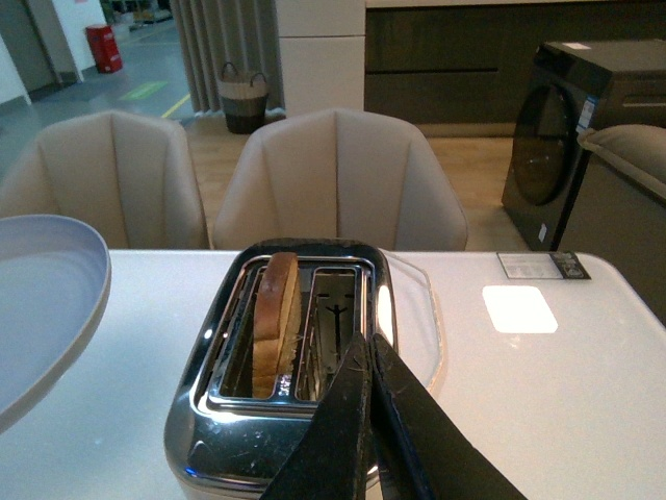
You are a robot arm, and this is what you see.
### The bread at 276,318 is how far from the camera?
Looks like 29.3 cm.

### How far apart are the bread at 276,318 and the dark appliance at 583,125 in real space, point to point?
Somewhere around 165.6 cm.

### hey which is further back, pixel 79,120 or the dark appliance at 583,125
The dark appliance at 583,125 is farther.

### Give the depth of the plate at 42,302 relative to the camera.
I'd estimate 27.3 cm.

